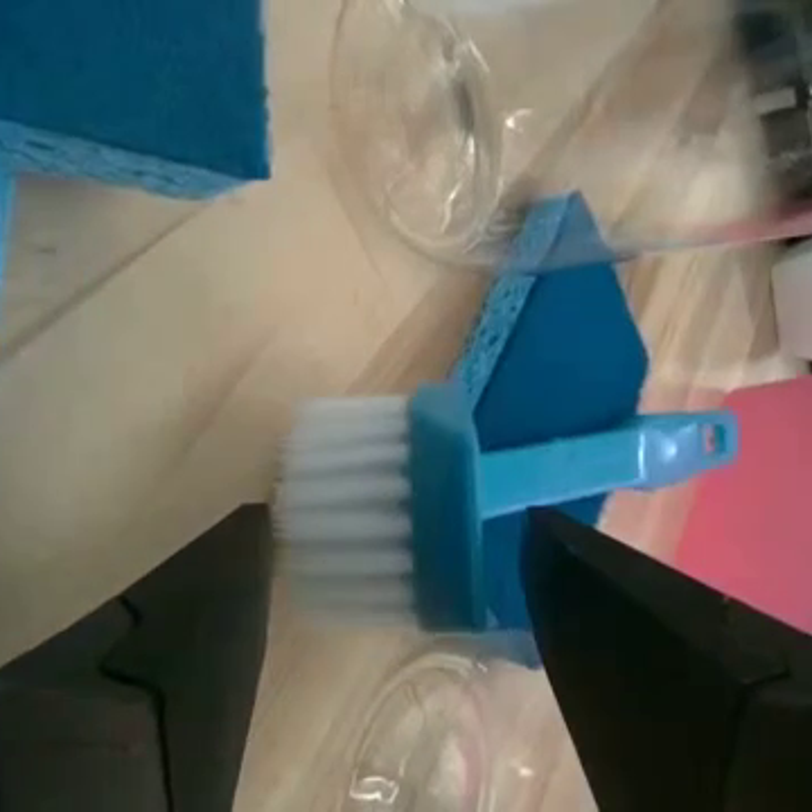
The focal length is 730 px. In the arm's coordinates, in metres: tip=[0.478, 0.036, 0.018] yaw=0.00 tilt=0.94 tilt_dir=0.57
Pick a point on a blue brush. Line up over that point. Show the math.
Blue brush: at (395, 488)
Going straight down, the gripper lands at: (399, 534)
Gap right in the image ≈ -0.002 m
Gap up in the image ≈ 0.007 m
Image right, in the arm's axes = (cos(yaw), sin(yaw)) = (cos(0.00), sin(0.00)) = (1.000, 0.000)
Image up, in the arm's axes = (-sin(yaw), cos(yaw)) = (0.000, 1.000)
Move = gap right * image right + gap up * image up = -0.002 * (1.000, 0.000) + 0.007 * (0.000, 1.000) = (-0.002, 0.007) m
New position = tip + move = (0.478, 0.036) + (-0.002, 0.007) = (0.476, 0.043) m
Distance to move = sqrt((-0.002)^2 + 0.007^2) = 0.007 m
Lined up to begin with (within 0.02 m)? 0.007 < 0.02, so yes
